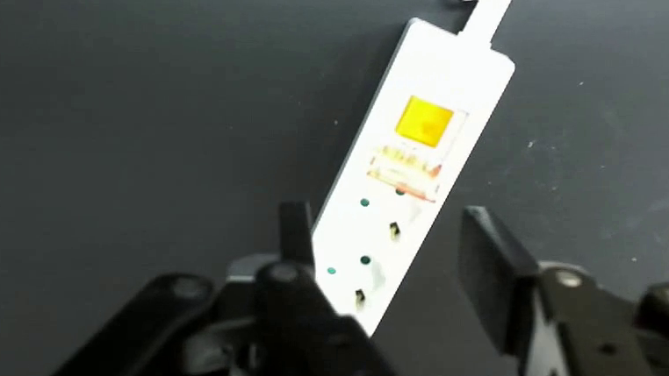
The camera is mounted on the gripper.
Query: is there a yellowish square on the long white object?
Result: yes, there is
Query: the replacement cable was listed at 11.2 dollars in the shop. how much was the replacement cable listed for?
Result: it was listed at 11.2 dollars.
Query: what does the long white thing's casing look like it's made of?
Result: probably plastic
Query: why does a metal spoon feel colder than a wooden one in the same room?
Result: metal conducts heat away from your hand faster than wood does.
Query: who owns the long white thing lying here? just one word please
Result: unknown
Query: Would you say the orange button located at x=425, y=121 lies more than 0.66 metres from where the camera is? Yes or no?
Result: No
